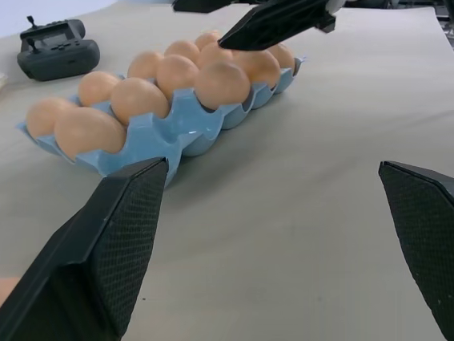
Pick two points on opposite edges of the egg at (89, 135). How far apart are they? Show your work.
Real size: about 3.1 cm
Edges: (85, 108), (92, 150)
Size in pixels = sqrt((92 - 85)^2 + (150 - 108)^2) = 43 px
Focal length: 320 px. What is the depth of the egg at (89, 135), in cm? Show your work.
Depth = focal length * real size / size in pixels = 320 * 3.1 / 43 = 23.1 cm
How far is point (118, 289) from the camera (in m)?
0.066
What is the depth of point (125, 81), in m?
0.237
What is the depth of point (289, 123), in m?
0.303
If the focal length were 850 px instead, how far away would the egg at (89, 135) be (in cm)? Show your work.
Depth = focal length * real size / size in pixels = 850 * 3.1 / 43 = 61.3 cm
